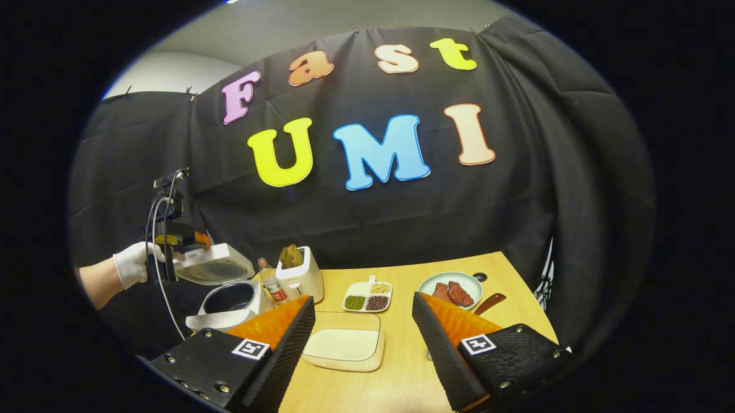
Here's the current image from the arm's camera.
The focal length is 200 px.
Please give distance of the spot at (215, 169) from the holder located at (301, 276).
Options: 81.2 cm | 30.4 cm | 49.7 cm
81.2 cm

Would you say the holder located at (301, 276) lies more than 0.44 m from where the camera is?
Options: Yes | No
Yes

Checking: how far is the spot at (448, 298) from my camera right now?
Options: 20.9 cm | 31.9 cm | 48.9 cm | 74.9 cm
48.9 cm

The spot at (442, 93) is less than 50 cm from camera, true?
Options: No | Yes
No

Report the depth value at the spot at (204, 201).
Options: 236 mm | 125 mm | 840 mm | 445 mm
840 mm

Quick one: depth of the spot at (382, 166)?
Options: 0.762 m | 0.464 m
0.762 m

